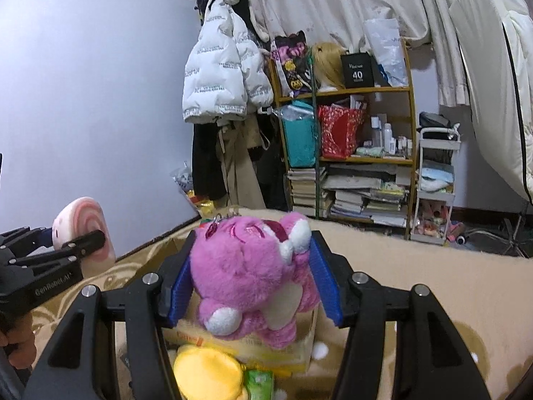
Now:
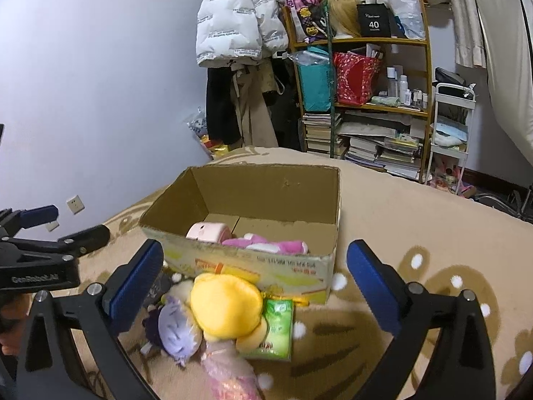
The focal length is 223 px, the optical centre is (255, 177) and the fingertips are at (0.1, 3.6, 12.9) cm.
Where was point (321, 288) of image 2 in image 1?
[299, 362]
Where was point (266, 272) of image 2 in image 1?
[244, 350]
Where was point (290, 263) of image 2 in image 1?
[267, 345]
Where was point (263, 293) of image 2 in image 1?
[243, 366]
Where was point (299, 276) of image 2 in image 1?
[276, 354]
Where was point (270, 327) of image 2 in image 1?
[251, 396]
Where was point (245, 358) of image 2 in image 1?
out of view
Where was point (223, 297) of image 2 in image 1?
[204, 370]
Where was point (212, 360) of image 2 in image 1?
out of view
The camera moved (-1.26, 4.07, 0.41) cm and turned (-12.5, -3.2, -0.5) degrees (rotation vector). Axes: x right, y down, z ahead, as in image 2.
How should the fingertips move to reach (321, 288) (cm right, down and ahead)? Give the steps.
In image 1: (299, 362)
Lens distortion: too large to triangulate
Depth ≈ 20.8 cm
Right of the camera ≈ 7.0 cm
Down from the camera ≈ 11.7 cm
Offset = (right, down, depth) − fingertips = (7.0, 11.7, 20.8) − (0.1, 3.6, 12.9) = (6.9, 8.1, 7.9) cm
Between the fingers? no
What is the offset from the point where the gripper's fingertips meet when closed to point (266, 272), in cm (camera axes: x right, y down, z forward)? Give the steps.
In image 1: (244, 350)
Lens distortion: too large to triangulate
Depth ≈ 21.8 cm
Right of the camera ≈ 1.1 cm
Down from the camera ≈ 9.9 cm
Offset = (right, down, depth) − fingertips = (1.1, 9.9, 21.8) − (0.1, 3.6, 12.9) = (1.0, 6.3, 8.9) cm
Between the fingers? no
